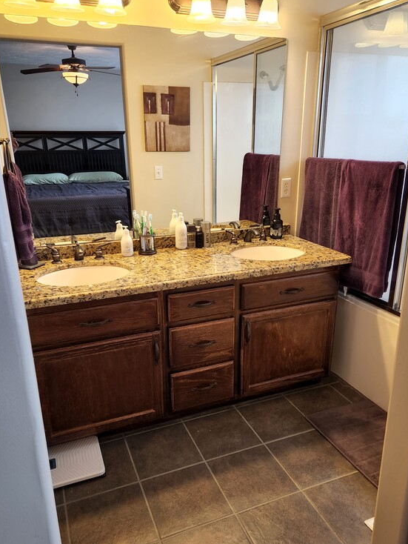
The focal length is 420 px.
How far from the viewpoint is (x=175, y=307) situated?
2.05 metres

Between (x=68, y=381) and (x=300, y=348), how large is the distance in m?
1.29

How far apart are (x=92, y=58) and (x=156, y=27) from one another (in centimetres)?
38

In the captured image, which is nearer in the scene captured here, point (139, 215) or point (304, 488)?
point (304, 488)

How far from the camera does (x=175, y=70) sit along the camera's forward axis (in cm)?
228

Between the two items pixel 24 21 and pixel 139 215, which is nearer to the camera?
pixel 24 21

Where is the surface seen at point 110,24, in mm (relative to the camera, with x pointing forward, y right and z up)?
(2101, -457, 1211)

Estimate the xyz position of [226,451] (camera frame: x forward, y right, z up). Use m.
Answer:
(2.08, 0.11, -0.89)

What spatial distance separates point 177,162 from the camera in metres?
2.40

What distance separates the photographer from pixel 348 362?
2622mm

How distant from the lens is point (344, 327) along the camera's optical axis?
2611 mm

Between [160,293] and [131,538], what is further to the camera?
[160,293]

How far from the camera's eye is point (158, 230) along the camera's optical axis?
2.44m

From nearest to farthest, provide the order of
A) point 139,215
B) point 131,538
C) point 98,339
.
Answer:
1. point 131,538
2. point 98,339
3. point 139,215

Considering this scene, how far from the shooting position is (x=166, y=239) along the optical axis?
8.08 ft

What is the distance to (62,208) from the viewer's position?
225cm

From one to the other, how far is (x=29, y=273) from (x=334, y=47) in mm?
2156

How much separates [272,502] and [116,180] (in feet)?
5.72

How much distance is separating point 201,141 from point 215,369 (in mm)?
1282

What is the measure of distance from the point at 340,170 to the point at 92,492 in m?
2.09

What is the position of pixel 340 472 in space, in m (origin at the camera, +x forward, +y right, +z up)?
(1.94, 0.63, -0.93)

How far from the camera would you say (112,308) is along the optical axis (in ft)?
6.31

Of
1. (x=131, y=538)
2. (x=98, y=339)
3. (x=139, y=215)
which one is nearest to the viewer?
(x=131, y=538)
